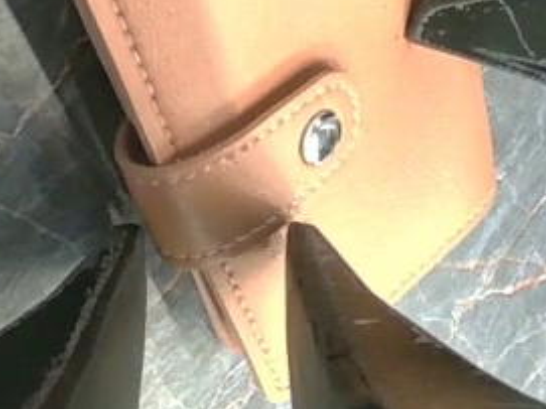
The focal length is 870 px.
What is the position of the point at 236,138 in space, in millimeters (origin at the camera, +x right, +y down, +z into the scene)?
(-6, -10, 134)

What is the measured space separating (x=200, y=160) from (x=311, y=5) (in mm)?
30

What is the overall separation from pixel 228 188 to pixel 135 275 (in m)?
0.021

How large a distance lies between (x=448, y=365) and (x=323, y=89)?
0.212ft

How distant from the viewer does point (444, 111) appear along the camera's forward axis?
0.173 metres

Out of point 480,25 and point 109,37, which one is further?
point 480,25

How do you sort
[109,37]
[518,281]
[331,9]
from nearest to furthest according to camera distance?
[109,37]
[331,9]
[518,281]

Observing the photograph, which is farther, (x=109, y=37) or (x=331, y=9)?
(x=331, y=9)

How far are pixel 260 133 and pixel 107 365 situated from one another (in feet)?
0.160

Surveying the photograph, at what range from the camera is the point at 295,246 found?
0.130 metres

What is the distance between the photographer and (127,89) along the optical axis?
0.399ft

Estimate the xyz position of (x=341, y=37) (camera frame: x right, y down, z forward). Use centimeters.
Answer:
(1.1, -2.8, 14.3)

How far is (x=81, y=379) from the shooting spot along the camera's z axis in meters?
0.086

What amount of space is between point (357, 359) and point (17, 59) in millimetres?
71

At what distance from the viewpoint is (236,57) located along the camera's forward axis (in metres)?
0.130

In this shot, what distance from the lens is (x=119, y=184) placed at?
149 mm

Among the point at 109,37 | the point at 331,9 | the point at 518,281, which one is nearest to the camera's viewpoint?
the point at 109,37

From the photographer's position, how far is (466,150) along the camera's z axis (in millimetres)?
184

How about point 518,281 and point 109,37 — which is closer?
point 109,37

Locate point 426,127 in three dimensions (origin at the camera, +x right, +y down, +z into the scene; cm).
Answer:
(2.9, -1.5, 17.0)

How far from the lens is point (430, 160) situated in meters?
0.176

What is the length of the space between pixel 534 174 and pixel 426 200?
3.05 inches

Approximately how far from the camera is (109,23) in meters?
0.115
